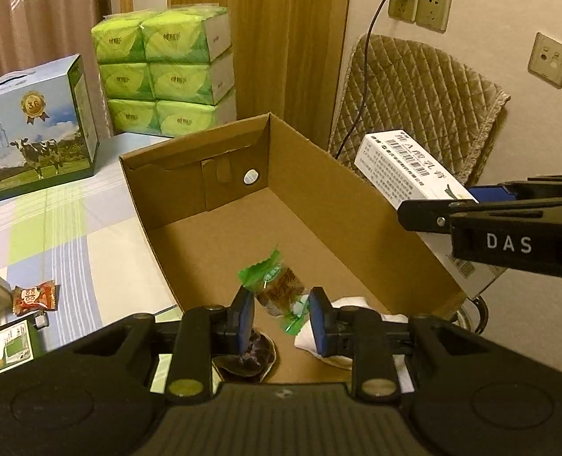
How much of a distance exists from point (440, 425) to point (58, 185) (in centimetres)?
63.4

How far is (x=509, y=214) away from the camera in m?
0.109

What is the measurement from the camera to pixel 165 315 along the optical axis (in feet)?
1.149

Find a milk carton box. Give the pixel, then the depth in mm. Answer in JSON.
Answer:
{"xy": [23, 132], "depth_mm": 404}

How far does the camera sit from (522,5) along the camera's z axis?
1.312 feet

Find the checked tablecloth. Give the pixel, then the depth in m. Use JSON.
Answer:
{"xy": [71, 233], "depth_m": 0.423}

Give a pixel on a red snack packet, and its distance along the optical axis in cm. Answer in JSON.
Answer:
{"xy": [34, 297], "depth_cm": 32.1}

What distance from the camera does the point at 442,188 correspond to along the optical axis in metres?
0.187

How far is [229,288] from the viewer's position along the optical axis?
1.251 ft

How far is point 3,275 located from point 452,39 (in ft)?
3.120

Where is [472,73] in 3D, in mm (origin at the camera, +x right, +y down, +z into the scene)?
(388, -309, 533)

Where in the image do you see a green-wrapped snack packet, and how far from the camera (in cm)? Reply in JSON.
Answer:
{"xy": [277, 284], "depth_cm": 15.0}

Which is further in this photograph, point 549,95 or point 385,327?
point 549,95

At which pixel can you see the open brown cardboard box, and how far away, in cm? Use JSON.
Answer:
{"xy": [221, 238], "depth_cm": 43.7}

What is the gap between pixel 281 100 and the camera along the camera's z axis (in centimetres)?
83.6

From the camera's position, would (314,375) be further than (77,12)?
No

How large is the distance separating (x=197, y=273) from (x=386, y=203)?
0.234 metres

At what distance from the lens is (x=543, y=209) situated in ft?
0.321

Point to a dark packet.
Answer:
[248,353]

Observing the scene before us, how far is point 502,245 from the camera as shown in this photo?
10.7 cm

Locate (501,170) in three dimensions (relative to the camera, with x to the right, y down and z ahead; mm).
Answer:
(494, -125, 613)

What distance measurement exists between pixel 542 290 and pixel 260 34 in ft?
2.934

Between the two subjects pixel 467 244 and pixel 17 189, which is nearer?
pixel 467 244
